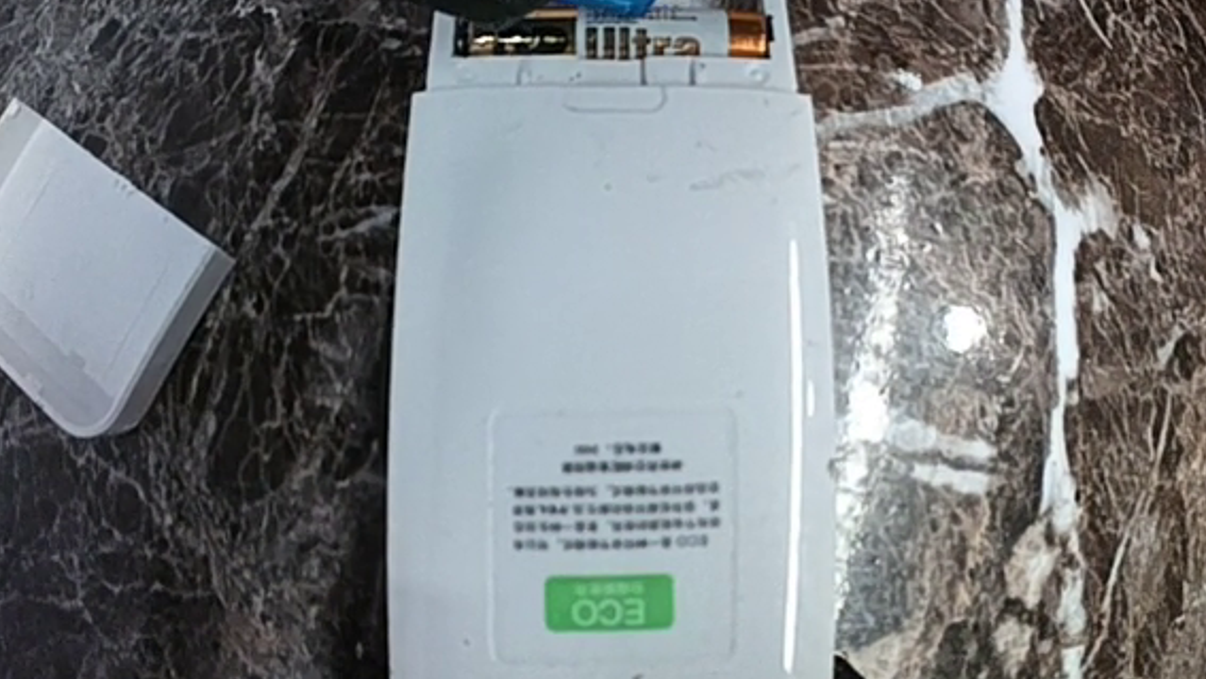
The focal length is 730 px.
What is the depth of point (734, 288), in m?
0.088
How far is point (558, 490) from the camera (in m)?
0.082
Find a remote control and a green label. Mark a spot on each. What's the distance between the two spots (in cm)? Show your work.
Remote control: pixel (603, 439), depth ≈ 8.4 cm
Green label: pixel (609, 603), depth ≈ 8.0 cm
Offset in the image plane ≈ 1.9 cm
Depth offset = 8.4 - 8.0 = 0.4 cm
Straight-line distance = sqrt(offset in the image plane^2 + depth offset^2) = sqrt(1.9^2 + 0.4^2) = 1.9 cm
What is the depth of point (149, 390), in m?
0.096
